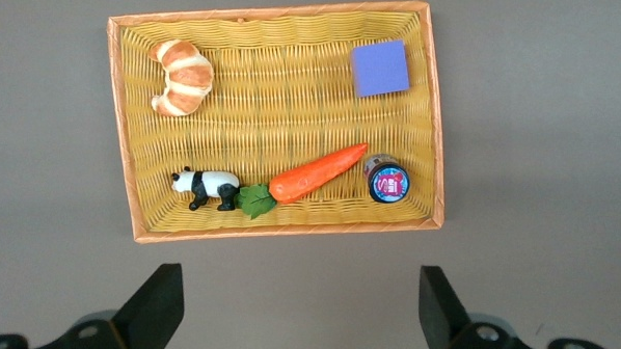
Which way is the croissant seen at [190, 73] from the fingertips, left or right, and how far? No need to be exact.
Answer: It comes to 158 mm left.
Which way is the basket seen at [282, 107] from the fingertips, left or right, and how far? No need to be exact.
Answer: It comes to 49 mm left.
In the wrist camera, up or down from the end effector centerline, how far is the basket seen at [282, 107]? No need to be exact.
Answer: 69 mm up.
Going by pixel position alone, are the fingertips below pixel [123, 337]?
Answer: No.
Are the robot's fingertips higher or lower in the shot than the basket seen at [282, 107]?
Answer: In the shot, the robot's fingertips appear lower than the basket seen at [282, 107].
